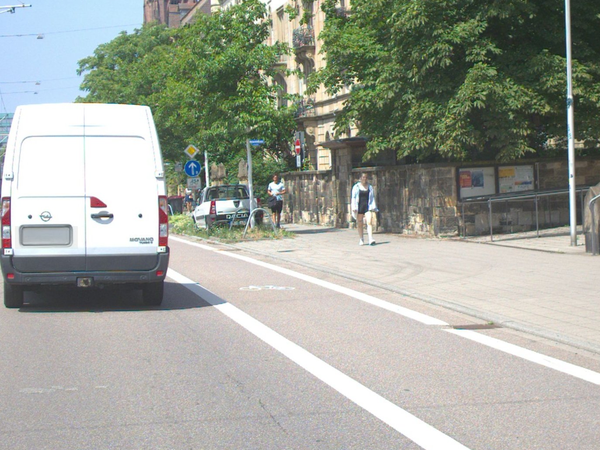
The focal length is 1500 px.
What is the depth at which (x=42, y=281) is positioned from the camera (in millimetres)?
17822

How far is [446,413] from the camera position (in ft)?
32.3

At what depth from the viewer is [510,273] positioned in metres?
21.4

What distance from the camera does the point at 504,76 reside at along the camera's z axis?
3229 centimetres

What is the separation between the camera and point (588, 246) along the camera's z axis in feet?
87.2

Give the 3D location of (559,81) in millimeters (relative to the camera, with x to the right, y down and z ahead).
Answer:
(5647, -3097, 32580)

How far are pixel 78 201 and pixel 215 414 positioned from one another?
26.0 feet

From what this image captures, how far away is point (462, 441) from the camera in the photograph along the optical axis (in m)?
8.83

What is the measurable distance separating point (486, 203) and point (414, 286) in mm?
14342

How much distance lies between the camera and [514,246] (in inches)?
1096

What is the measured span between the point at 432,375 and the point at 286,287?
9.02 meters

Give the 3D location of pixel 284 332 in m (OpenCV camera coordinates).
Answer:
(-0.16, 1.07, 14.96)

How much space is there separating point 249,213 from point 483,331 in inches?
1163

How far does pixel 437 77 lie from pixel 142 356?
2148 cm

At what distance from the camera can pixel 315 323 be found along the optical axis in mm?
15875

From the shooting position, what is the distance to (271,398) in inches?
419

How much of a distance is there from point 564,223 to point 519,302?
16.1 metres

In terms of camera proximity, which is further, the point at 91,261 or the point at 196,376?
the point at 91,261

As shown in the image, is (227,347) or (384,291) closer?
(227,347)

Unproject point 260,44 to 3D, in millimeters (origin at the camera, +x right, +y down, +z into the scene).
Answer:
(-1094, -4963, 41473)

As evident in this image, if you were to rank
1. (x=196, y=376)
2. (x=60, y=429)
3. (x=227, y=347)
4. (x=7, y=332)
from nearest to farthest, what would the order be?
(x=60, y=429) → (x=196, y=376) → (x=227, y=347) → (x=7, y=332)

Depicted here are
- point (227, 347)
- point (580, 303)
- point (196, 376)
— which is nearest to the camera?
point (196, 376)

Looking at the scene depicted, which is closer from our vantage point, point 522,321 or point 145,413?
point 145,413
